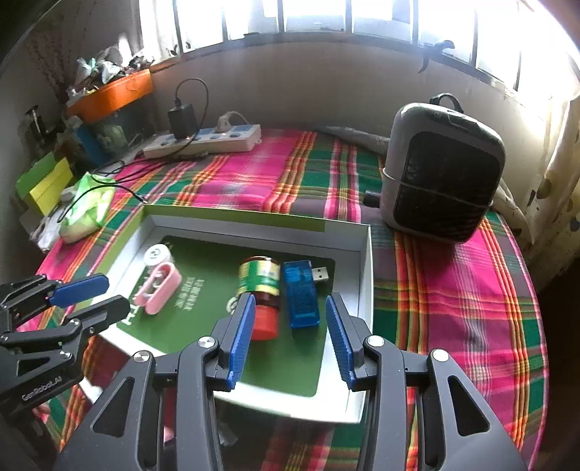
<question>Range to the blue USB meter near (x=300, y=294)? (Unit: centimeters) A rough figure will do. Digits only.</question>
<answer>16</answer>
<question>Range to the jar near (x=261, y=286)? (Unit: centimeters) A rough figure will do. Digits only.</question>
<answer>15</answer>
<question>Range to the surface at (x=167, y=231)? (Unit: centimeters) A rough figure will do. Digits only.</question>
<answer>23</answer>
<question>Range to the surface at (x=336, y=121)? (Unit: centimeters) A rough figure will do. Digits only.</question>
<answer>42</answer>
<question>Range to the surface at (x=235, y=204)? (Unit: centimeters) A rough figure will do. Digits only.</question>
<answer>25</answer>
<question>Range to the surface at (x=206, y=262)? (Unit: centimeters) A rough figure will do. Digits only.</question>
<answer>20</answer>
